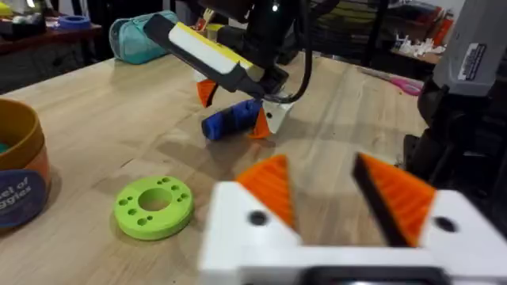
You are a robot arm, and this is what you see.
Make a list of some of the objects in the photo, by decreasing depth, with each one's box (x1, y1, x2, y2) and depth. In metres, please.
1. blue tape roll: [58, 16, 91, 29], 1.176 m
2. pink scissors: [358, 67, 423, 97], 0.808 m
3. teal pencil case: [109, 10, 178, 64], 0.686 m
4. green round disc: [114, 177, 193, 240], 0.356 m
5. brown cup: [0, 99, 50, 199], 0.337 m

